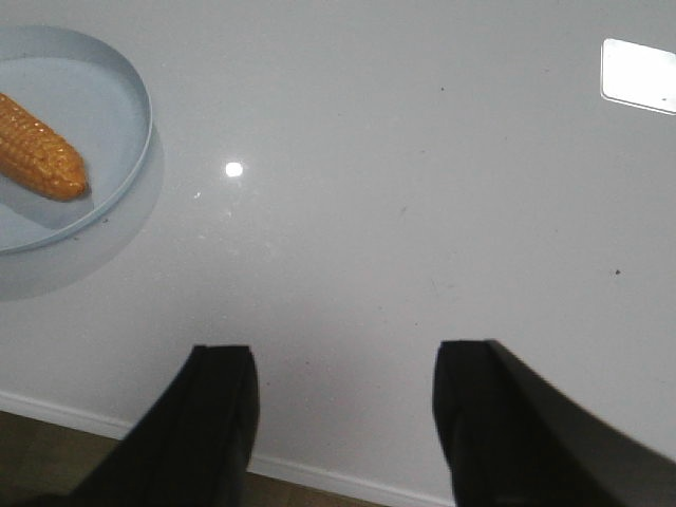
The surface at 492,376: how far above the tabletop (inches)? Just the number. 8.6
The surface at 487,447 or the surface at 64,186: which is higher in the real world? surface at 487,447
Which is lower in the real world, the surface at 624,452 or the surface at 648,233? surface at 648,233
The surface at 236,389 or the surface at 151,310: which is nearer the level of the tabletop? surface at 151,310
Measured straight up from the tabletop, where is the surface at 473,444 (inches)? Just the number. 9.0
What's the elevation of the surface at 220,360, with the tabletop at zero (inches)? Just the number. 8.4
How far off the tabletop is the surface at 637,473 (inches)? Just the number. 9.6
